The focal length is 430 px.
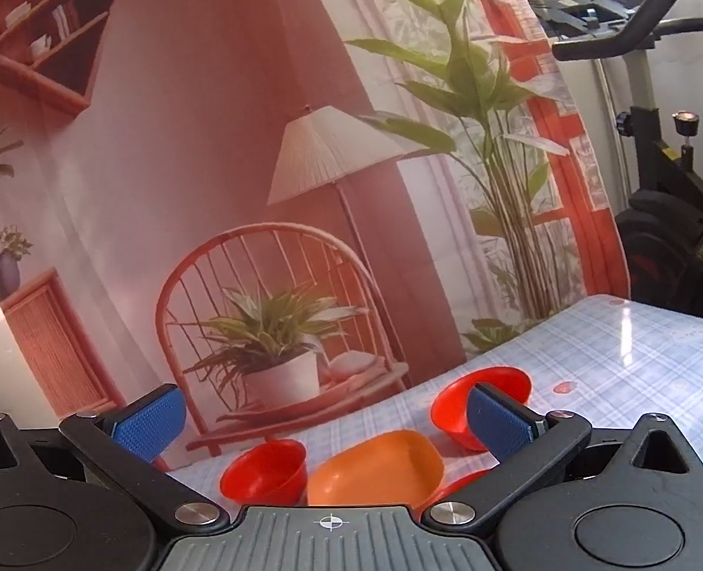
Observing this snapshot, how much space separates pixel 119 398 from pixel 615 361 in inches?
33.42

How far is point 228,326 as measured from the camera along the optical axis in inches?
29.40

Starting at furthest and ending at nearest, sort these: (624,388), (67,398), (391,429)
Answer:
(67,398) → (391,429) → (624,388)

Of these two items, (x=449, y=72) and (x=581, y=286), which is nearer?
(x=449, y=72)

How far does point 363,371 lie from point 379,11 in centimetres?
65.1

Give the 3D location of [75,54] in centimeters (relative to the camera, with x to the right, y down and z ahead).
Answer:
(-50.8, -43.5, 60.6)

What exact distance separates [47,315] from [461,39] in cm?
94.3

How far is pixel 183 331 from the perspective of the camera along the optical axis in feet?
2.432

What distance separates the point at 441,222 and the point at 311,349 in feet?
1.052

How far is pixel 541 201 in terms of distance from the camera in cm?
74.4

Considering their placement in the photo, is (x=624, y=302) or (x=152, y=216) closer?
(x=624, y=302)

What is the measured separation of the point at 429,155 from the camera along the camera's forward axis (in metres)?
0.714

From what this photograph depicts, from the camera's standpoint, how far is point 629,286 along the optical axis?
0.774 metres

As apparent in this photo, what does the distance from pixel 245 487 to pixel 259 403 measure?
0.294 meters

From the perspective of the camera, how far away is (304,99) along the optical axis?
671 mm

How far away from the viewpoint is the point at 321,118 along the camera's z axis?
680 mm

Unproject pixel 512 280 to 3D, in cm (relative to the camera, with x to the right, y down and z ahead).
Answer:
(30.4, -0.9, 78.0)

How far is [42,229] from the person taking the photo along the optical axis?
67.1 centimetres

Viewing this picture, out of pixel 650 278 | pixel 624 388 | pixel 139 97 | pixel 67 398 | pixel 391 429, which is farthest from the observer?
pixel 650 278

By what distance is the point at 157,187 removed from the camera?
0.681 metres

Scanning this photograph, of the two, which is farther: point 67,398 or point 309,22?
point 67,398

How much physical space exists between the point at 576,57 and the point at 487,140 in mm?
229

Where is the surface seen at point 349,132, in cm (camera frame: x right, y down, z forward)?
(-0.2, -25.4, 69.0)
